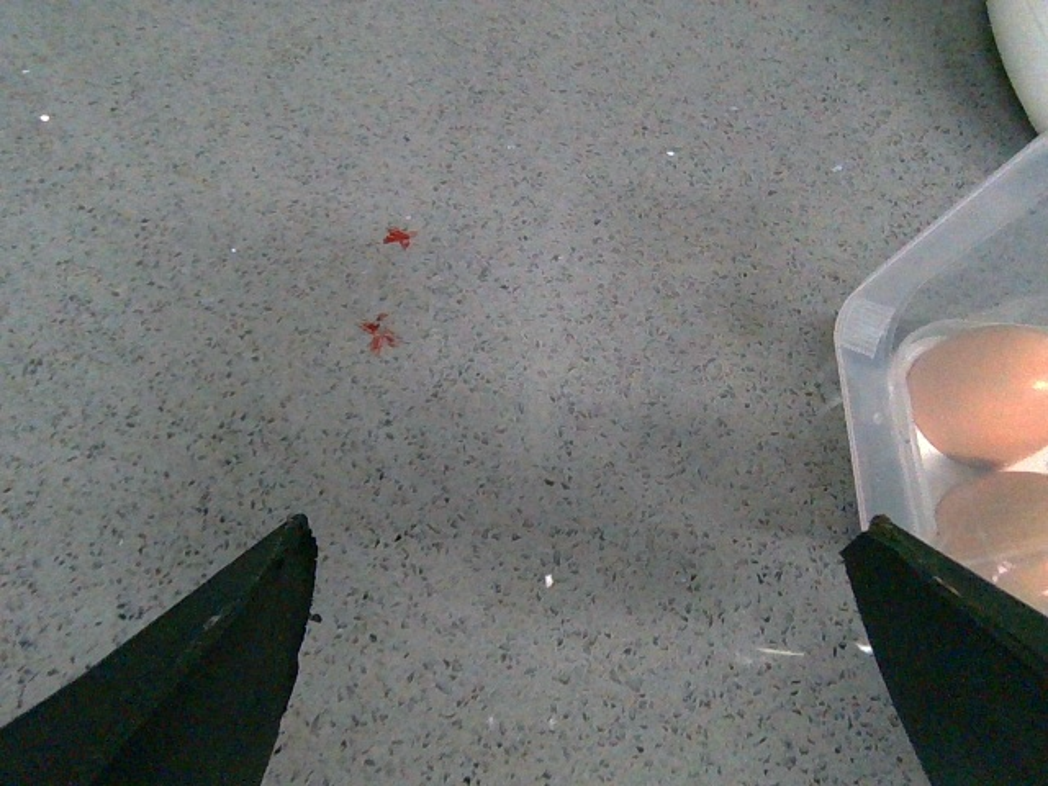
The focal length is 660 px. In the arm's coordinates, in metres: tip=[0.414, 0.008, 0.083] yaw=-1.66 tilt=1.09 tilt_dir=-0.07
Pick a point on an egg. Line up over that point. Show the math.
Egg: pixel (976, 385)
Where the gripper would land: (557, 673)
Offset right in the picture ≈ 0.118 m
Offset up in the picture ≈ 0.067 m
Picture right, in the arm's axes = (cos(yaw), sin(yaw)) = (cos(-1.66), sin(-1.66)) = (-0.089, -0.996)
Picture up, in the arm's axes = (-sin(yaw), cos(yaw)) = (0.996, -0.089)
Move = offset right * picture right + offset up * picture up = 0.118 * (-0.089, -0.996) + 0.067 * (0.996, -0.089) = (0.056, -0.123) m
Goal = tip + move = (0.414, 0.008) + (0.056, -0.123) = (0.470, -0.115) m
Length of the move = sqrt(0.056^2 + (-0.123)^2) = 0.135 m
Lined up before moving (within 0.02 m)? 0.135 >= 0.02, so no
